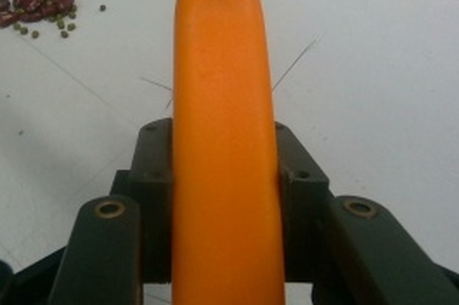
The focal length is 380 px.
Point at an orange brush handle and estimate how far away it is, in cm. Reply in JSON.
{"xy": [227, 236], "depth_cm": 7.5}
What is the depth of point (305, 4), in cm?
30.1
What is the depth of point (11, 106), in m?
0.221
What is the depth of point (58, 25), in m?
0.262
